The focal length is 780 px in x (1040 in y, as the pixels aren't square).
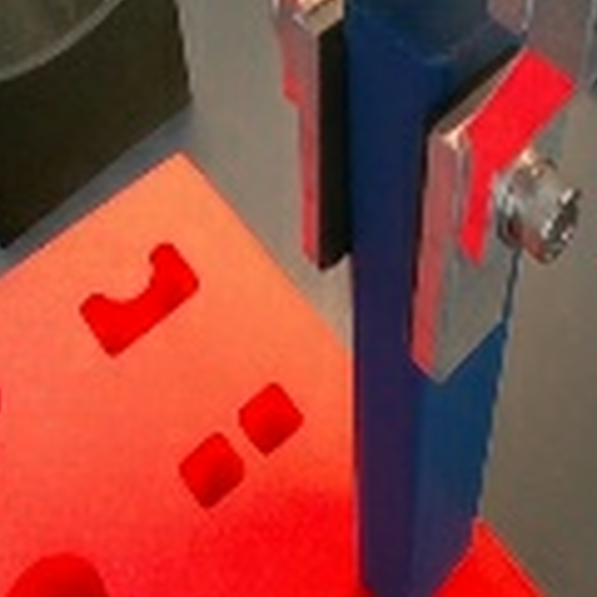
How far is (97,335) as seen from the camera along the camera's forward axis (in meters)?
0.311

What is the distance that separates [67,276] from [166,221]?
0.140 ft

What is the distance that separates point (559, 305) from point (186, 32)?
0.820 ft

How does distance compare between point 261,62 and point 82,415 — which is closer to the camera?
point 82,415

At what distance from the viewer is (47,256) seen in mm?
321

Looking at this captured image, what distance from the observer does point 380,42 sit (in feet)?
0.392

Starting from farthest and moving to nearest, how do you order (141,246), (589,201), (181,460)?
(589,201), (141,246), (181,460)

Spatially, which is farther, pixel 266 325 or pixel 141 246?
pixel 141 246

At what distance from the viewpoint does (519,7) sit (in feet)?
0.321

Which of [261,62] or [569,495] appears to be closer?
[569,495]

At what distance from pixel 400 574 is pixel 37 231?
26.5 centimetres

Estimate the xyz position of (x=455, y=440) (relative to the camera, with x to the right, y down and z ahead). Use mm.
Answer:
(37, 25, 180)

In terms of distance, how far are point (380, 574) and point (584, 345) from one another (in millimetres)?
170

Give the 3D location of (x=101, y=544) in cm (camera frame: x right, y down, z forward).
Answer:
(-6.4, 6.1, 25.5)

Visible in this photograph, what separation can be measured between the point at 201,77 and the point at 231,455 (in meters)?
0.228

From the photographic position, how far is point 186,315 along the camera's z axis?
30.1cm

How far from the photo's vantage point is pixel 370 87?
0.125m

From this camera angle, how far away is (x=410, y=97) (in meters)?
0.119

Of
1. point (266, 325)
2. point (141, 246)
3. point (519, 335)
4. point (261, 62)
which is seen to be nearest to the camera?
point (266, 325)

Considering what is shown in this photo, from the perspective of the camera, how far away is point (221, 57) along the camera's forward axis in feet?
1.517

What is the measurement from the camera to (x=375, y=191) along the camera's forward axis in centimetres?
13.5

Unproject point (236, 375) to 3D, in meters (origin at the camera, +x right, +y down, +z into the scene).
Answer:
(-0.022, 0.021, 0.285)

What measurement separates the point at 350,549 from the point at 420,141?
149 mm
